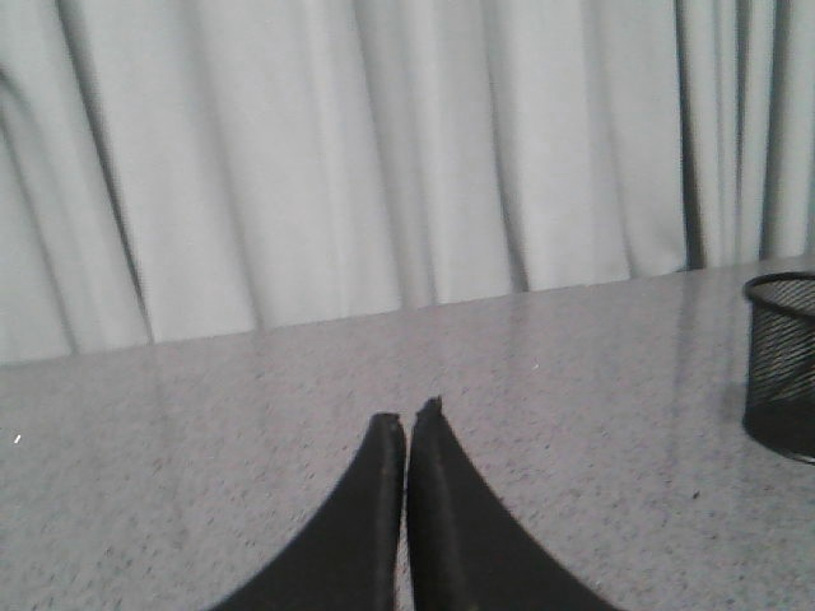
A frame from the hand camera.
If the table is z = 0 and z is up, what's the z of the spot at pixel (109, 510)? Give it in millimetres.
Its height is 0 millimeters.

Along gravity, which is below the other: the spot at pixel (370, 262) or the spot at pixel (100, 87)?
The spot at pixel (370, 262) is lower.

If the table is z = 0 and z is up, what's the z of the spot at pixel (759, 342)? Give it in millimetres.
It's 65 millimeters up.

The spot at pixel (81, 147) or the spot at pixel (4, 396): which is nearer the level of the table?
The spot at pixel (4, 396) is lower.

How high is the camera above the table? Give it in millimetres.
It's 226 millimeters up.

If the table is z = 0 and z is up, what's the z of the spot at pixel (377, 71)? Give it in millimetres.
It's 250 millimeters up.

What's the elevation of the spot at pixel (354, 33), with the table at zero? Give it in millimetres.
Its height is 284 millimeters.

